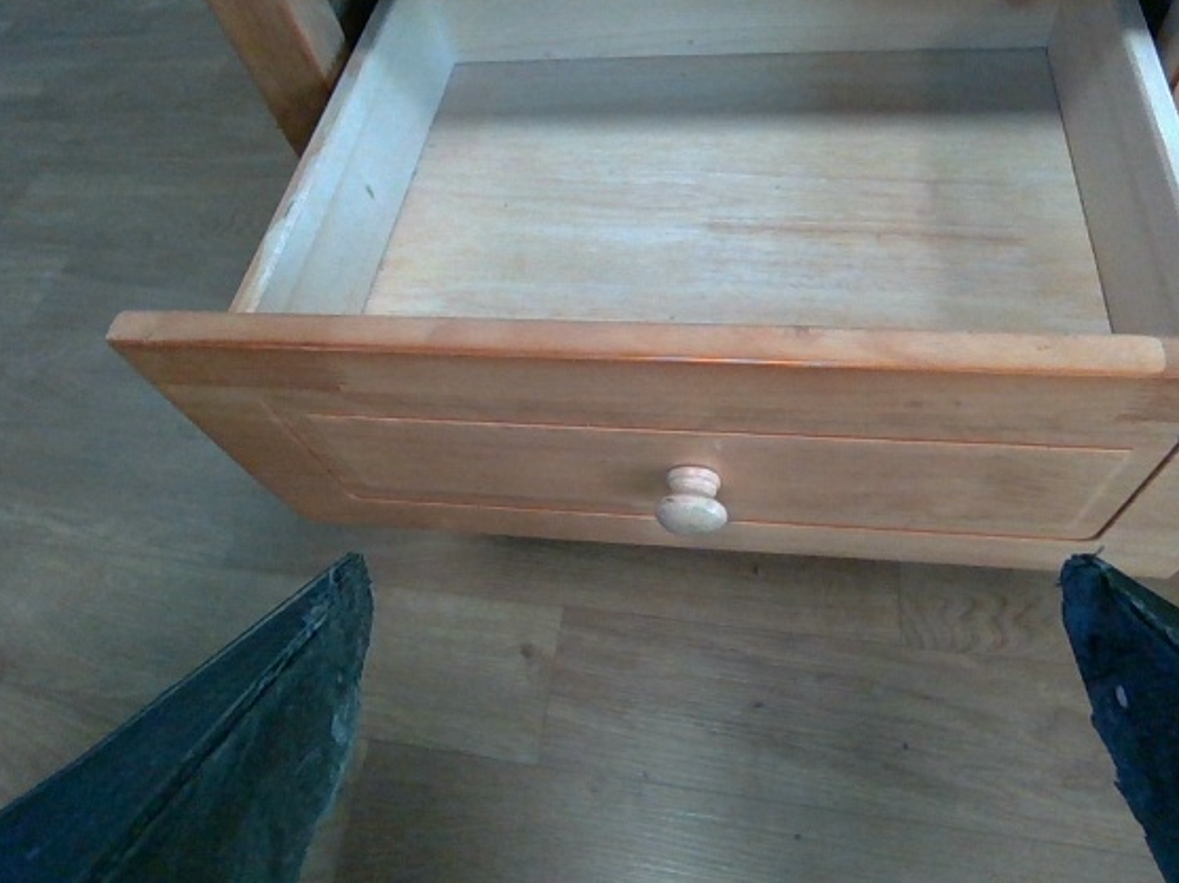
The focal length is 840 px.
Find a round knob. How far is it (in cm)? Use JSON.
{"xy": [689, 512], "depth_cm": 28.0}
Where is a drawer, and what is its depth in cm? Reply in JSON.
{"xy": [858, 248], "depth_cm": 39.0}
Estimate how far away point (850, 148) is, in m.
0.423
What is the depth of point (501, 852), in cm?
53.6
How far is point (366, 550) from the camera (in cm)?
65.9
